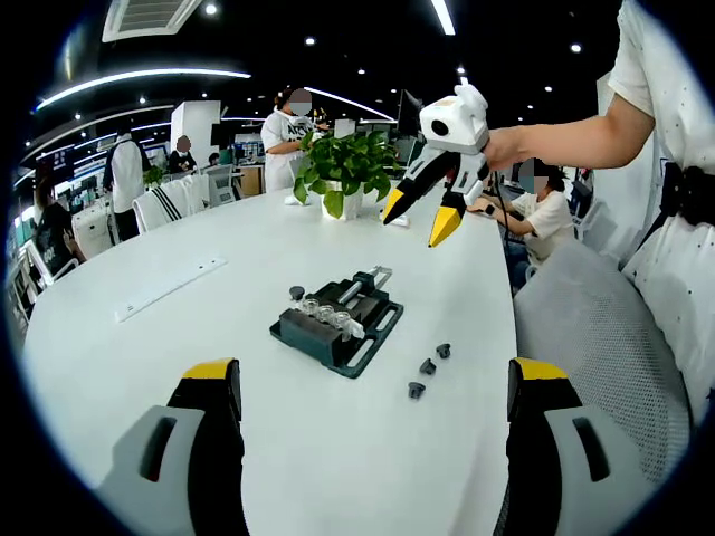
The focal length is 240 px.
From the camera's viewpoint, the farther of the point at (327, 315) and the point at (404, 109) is the point at (404, 109).
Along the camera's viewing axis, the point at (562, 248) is thirty centimetres out.
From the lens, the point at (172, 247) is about fifty-one centimetres away.
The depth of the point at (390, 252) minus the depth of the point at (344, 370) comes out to thirty-one centimetres.
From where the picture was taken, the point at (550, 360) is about twenty-three centimetres away.
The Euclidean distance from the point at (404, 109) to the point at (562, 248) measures one hundred seventy-five centimetres.
